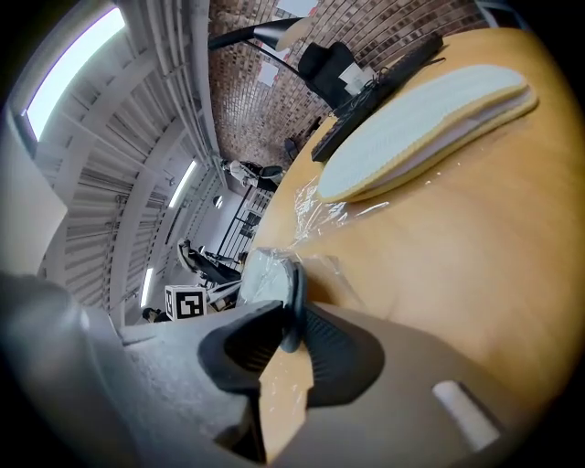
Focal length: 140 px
Prompt: Work out which of the spot at 353,223 and the spot at 249,159 is closer to the camera.
Response: the spot at 353,223

Prompt: How far away does the spot at 179,273 sit from the point where this was shot? Round it. Write numbers in words.
Response: thirteen feet

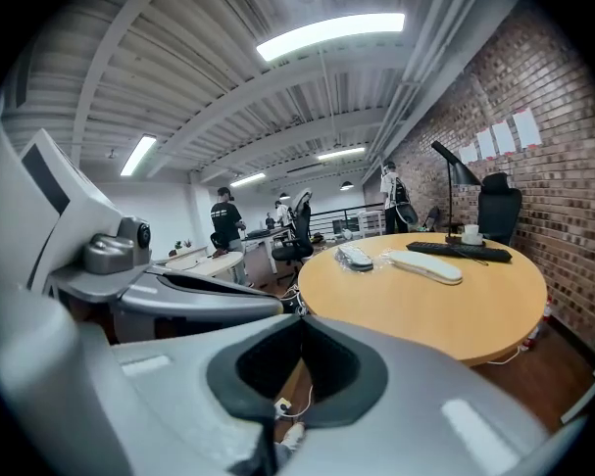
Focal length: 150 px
Prompt: Work out which of the spot at 421,272 and the spot at 184,198 is closer to the camera.
Response: the spot at 421,272

Prompt: How far away does the spot at 243,154 sit from the point where this was shot? Round it. Write numbers in words.
Response: eleven feet

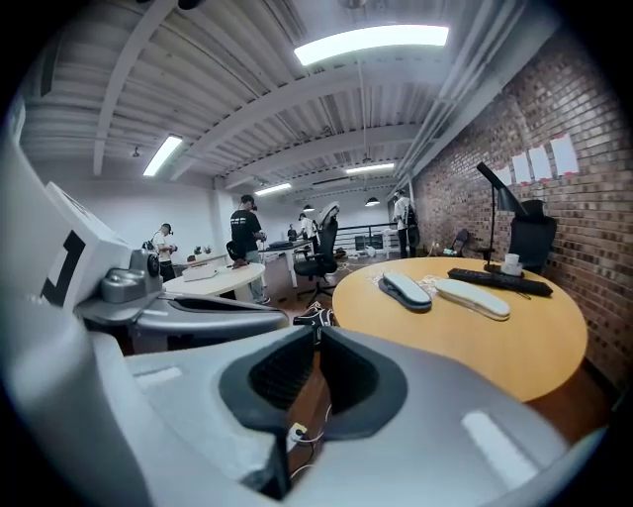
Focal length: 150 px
Prompt: Work out which of the spot at 219,181 and the spot at 248,157 is closer to the camera.
Response: the spot at 248,157

Prompt: How far away does the spot at 330,212 sit from the point where this was shot? Round it. Write numbers in words.
Response: six feet

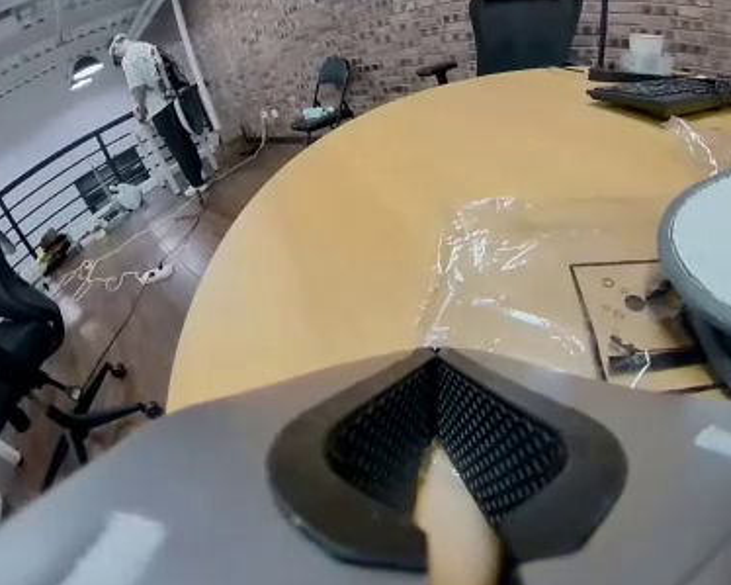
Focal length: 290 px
Prompt: Work out which of the spot at 473,270 and the spot at 382,118 is closer to the camera.
Response: the spot at 473,270

Prompt: How far away does the spot at 219,224 sit from the point where this was shot? Round it. Write numbers in words.
Response: seven feet

